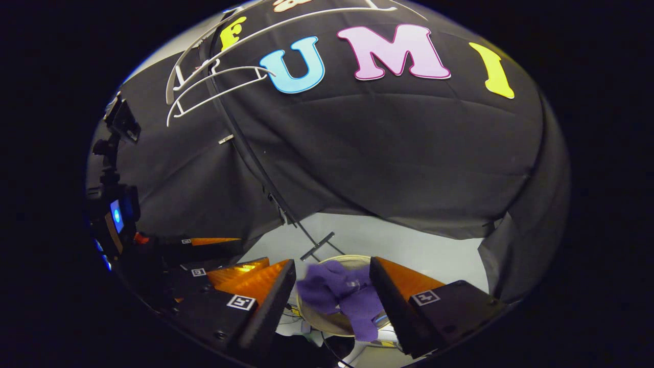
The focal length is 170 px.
Measured from the camera, the spot at column 354, row 206 is 105.0 centimeters away.
The spot at column 358, row 233 appears at a camera distance of 100.5 centimeters.
From the viewpoint of this photo, the spot at column 348, row 177 is 80.3 centimeters away.
In this photo, of the spot at column 372, row 194 and the spot at column 294, row 113, the more distant one is the spot at column 372, row 194.
